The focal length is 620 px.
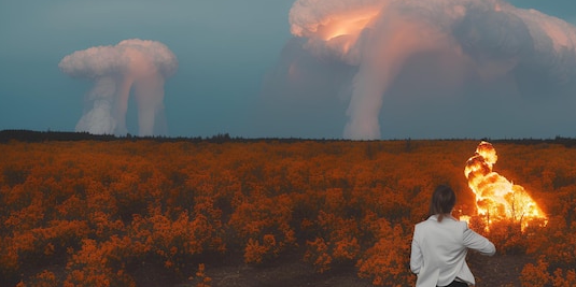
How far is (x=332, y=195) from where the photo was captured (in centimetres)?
1507

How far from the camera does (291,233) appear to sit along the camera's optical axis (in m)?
13.1

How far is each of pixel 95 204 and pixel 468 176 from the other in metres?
8.79

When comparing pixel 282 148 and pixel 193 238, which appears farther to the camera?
pixel 282 148

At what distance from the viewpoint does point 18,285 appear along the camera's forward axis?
10.3 metres

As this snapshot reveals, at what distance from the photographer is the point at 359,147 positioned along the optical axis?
35.0 m

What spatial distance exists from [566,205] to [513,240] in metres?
3.88

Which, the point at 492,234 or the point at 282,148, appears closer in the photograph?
the point at 492,234

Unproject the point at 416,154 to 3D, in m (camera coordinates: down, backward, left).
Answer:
(0.50, -29.22, -5.98)

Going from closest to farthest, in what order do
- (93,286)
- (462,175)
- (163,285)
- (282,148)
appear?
(93,286) < (163,285) < (462,175) < (282,148)

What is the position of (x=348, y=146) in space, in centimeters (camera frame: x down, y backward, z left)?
(19, -3599, -347)

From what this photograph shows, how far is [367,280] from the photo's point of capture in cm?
1117

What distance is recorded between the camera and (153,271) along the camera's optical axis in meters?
12.1

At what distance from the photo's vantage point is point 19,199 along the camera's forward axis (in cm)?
1611

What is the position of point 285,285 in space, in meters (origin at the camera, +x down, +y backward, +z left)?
(2.59, -11.37, 0.04)

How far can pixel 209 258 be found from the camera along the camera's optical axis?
1274 centimetres

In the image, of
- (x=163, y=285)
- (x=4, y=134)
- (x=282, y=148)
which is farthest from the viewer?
(x=4, y=134)

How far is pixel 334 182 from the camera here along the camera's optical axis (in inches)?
734

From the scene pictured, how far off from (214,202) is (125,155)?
44.4 ft

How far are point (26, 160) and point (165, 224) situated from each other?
41.3 ft

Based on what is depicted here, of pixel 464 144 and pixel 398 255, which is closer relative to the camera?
pixel 398 255

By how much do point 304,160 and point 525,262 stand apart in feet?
43.2

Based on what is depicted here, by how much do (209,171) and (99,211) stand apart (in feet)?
17.1
